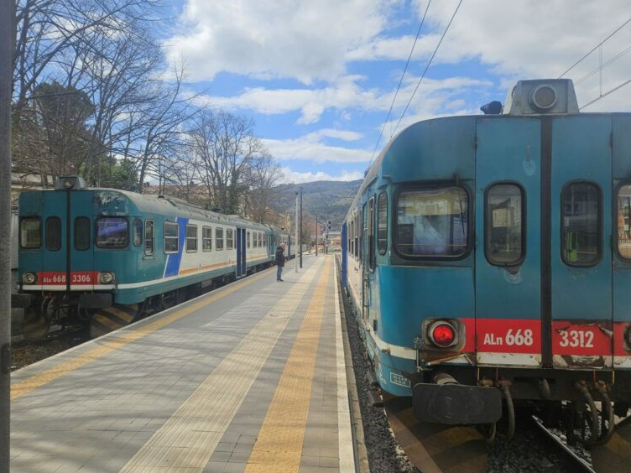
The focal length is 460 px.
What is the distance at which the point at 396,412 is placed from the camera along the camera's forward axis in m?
4.27

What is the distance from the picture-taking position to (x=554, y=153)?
3.82 metres

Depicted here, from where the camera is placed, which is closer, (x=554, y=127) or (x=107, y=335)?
(x=554, y=127)

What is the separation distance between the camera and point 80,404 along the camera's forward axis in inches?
201

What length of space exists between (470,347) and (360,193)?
396 cm

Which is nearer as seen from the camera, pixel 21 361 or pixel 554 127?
pixel 554 127

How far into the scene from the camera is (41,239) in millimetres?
9811

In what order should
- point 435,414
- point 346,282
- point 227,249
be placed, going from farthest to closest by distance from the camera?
point 227,249 → point 346,282 → point 435,414

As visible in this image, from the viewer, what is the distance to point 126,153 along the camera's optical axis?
1624 centimetres

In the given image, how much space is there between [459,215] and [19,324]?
34.9 feet

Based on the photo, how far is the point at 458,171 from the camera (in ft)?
12.8

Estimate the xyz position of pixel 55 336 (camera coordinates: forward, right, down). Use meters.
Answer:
(10.31, -5.84, 2.25)

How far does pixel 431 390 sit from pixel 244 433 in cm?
196

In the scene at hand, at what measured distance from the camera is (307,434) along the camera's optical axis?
175 inches

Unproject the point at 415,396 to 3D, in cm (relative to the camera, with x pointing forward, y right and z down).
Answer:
(352, 77, 123)

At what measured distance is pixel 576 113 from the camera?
379 centimetres

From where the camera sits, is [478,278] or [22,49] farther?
[22,49]

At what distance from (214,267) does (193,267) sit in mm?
2556

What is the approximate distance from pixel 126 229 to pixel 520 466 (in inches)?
337

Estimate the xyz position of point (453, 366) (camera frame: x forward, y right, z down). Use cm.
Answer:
(382, 115, 108)

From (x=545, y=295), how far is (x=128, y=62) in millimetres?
15395

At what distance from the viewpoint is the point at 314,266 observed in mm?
32532

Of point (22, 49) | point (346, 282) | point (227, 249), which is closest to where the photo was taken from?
point (22, 49)
